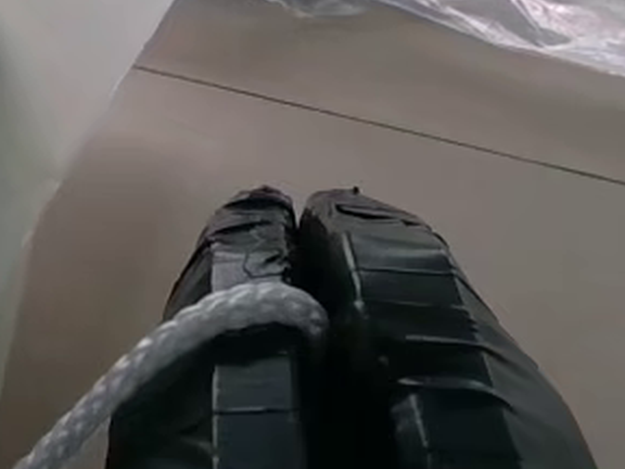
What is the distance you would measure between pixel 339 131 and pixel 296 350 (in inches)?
6.68

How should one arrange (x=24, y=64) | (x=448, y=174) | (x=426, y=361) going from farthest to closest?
1. (x=448, y=174)
2. (x=24, y=64)
3. (x=426, y=361)

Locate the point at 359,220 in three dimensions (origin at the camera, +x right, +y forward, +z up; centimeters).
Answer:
(0.4, 8.2, 0.1)

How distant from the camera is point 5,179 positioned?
113 mm

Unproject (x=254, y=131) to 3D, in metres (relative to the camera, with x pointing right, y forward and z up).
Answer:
(-0.015, 0.221, 0.027)

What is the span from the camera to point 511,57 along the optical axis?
0.27 meters

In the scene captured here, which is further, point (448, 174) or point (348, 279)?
point (448, 174)

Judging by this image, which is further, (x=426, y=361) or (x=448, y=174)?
(x=448, y=174)

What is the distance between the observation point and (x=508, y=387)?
2.58 inches

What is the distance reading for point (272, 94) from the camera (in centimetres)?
23.6

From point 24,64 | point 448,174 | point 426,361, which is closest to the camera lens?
point 426,361

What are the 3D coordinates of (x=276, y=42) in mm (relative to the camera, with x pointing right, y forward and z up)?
(-11, 256, 58)

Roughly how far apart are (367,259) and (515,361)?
14 millimetres

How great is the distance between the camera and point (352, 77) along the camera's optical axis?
25.1 centimetres

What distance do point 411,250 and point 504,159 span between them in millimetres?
166

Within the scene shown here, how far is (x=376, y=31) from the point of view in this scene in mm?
271

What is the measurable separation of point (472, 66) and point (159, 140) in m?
0.11

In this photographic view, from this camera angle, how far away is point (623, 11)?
280mm

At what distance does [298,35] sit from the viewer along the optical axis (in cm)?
26.1

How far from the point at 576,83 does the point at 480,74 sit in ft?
0.10

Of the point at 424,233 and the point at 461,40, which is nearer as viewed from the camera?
the point at 424,233

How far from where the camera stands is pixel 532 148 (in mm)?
242

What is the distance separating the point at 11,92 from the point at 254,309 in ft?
0.22
